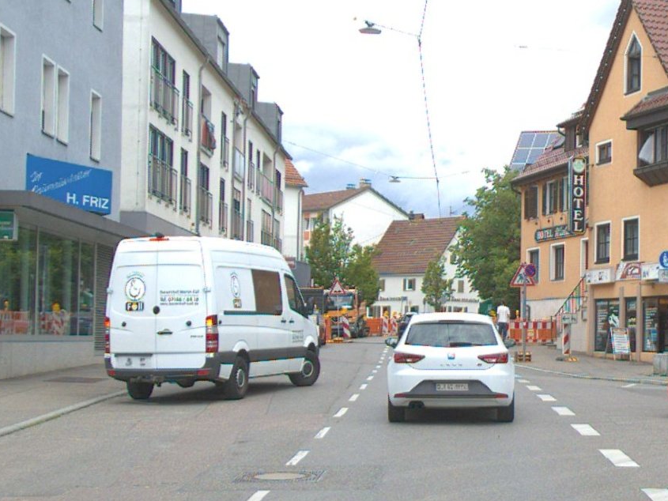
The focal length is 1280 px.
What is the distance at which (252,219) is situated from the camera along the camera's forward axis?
66363mm

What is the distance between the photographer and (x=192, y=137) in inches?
1968

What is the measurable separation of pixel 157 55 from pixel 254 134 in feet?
71.6

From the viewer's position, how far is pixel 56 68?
28.8 metres

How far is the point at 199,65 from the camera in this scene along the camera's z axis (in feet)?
170

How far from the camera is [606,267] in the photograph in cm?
4296

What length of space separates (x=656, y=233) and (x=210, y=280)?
22.7 meters

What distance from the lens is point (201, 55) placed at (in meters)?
51.6

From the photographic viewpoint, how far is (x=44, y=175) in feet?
90.0

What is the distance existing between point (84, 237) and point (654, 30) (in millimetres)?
20076

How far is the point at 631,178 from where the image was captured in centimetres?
4183

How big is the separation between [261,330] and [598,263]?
23.7 meters

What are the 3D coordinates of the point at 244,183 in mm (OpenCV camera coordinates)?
(-4243, -3039, 62811)

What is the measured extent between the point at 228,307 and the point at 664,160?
22.1m

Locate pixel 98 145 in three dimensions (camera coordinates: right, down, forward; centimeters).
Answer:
(-572, -244, 3250)

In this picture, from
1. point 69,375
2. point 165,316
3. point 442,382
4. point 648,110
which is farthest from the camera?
point 648,110

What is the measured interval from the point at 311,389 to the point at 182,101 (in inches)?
992

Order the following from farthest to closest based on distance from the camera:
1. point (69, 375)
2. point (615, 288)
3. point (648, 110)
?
1. point (615, 288)
2. point (648, 110)
3. point (69, 375)

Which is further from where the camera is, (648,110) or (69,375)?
(648,110)

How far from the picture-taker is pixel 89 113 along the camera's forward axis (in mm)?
31336

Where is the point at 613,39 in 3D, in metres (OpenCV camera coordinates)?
(9.51, -6.89, 43.09)
